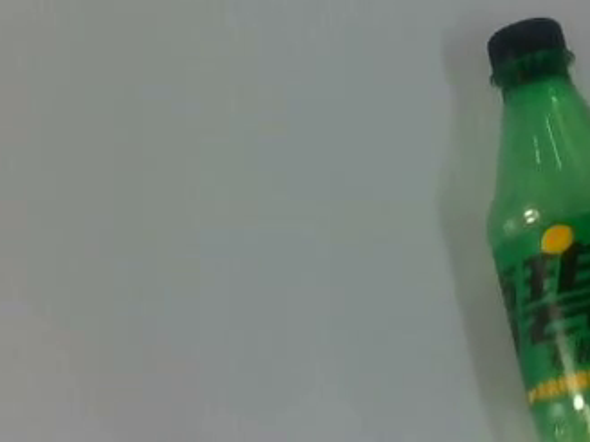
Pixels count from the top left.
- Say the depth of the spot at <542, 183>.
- approximately 39.8 centimetres
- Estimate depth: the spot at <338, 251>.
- approximately 43.3 centimetres
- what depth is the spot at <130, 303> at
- approximately 42.0 centimetres
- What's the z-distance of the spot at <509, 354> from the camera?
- approximately 42.5 centimetres
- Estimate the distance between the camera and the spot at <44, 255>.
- approximately 42.3 centimetres
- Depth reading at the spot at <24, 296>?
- approximately 41.8 centimetres
